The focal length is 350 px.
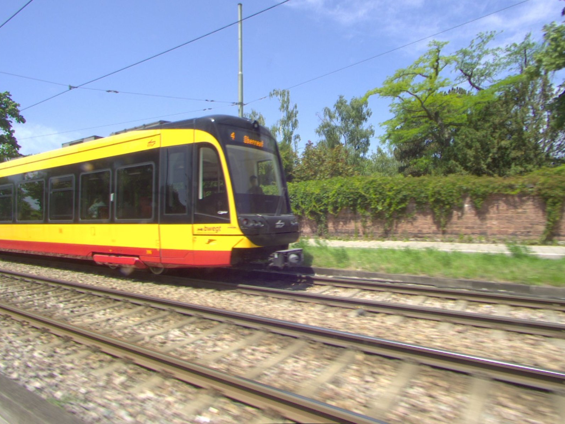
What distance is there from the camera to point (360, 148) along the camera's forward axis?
34.0 m

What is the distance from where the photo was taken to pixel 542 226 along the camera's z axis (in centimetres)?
1171

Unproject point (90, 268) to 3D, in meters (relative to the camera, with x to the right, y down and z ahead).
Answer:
(-5.51, 1.56, 10.28)

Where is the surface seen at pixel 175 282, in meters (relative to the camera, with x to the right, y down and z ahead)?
(-2.42, 1.55, 7.98)

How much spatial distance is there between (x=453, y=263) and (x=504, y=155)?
18.3 meters

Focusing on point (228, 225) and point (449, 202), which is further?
point (449, 202)

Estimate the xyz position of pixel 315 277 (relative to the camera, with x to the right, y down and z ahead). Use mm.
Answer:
(744, 1390, 7614)

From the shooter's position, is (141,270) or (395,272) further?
(141,270)

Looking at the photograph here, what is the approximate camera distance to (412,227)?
555 inches

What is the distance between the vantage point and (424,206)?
13.8m

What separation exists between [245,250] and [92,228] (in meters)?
4.93

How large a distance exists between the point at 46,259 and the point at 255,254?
860cm

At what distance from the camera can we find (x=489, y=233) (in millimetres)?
12574

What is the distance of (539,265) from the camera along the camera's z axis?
7.23m

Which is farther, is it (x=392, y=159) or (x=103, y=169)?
(x=392, y=159)

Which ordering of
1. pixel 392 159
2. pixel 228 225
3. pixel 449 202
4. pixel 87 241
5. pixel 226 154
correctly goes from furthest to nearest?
1. pixel 392 159
2. pixel 449 202
3. pixel 87 241
4. pixel 226 154
5. pixel 228 225

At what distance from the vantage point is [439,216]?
13443 millimetres

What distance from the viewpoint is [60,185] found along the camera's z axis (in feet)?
33.6

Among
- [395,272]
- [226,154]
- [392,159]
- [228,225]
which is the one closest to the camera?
[228,225]

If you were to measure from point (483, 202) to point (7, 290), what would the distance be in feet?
47.3

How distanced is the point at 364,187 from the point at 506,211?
17.7 feet

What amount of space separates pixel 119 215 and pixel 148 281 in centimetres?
167

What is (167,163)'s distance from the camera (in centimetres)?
748
